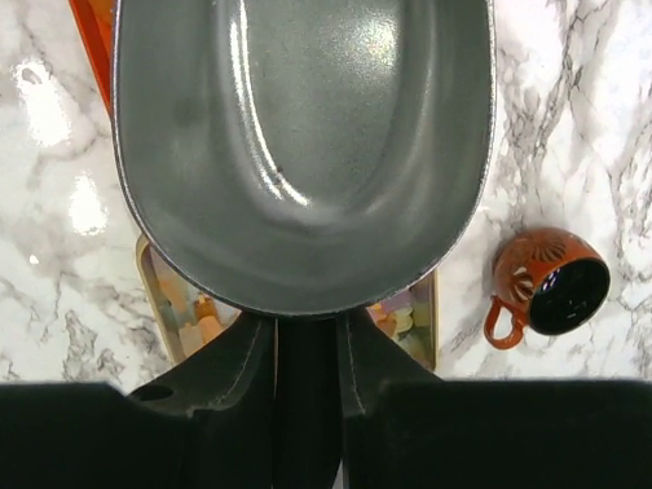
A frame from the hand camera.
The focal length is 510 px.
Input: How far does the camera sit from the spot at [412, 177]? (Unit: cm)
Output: 12.2 cm.
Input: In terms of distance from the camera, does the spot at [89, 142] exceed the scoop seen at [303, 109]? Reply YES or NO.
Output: YES.
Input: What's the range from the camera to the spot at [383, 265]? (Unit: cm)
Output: 11.3 cm.
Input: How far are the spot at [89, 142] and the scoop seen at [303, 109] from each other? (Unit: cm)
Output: 22.1 cm.
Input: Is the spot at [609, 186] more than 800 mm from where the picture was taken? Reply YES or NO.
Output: NO.
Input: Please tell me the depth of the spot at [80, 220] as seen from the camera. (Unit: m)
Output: 0.325 m.
